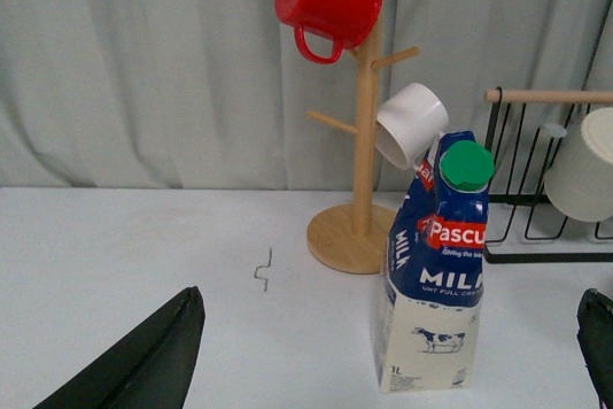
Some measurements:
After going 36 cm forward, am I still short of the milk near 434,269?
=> No
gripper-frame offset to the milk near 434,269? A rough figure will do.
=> 2 in to the right, 4 in down, 6 in forward
